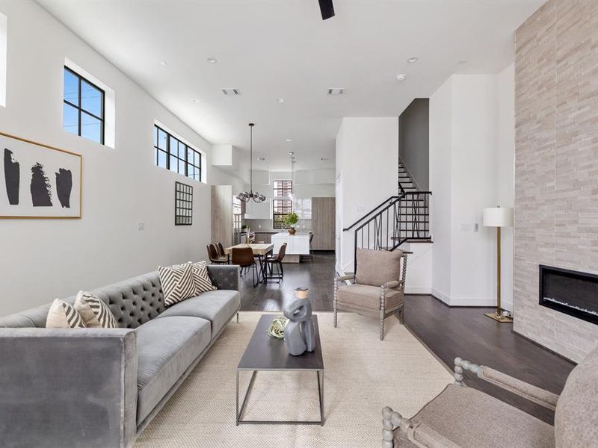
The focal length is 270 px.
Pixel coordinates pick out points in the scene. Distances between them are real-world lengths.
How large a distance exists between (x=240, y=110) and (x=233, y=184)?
5.09 meters

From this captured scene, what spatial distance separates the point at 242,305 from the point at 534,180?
407cm

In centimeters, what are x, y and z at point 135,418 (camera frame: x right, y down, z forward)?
(-85, 102, 146)

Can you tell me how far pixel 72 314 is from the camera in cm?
163

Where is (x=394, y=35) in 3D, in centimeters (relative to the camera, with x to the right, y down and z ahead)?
(111, -219, 316)

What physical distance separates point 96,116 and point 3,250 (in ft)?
7.10

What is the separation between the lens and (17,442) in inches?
54.5

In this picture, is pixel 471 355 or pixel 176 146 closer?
pixel 471 355

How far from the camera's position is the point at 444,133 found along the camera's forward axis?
442 cm

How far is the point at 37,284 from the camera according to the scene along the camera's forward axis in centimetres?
289

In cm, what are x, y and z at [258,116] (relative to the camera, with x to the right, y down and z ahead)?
(-84, -226, 579)

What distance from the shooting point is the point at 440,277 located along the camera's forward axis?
453 centimetres

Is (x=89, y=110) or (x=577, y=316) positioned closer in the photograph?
(x=577, y=316)

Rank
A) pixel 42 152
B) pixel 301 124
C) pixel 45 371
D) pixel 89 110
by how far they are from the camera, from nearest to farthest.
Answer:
pixel 45 371 → pixel 42 152 → pixel 89 110 → pixel 301 124

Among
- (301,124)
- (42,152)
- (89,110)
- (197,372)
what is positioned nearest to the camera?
(197,372)

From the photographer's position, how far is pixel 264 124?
20.7 feet

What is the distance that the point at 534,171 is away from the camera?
2.87m

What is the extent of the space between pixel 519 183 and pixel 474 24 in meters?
1.85

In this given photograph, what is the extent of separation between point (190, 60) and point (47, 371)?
149 inches

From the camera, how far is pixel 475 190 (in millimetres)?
4141

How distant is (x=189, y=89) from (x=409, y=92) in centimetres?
370

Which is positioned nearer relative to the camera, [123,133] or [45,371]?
[45,371]

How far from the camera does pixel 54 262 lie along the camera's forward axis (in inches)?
121
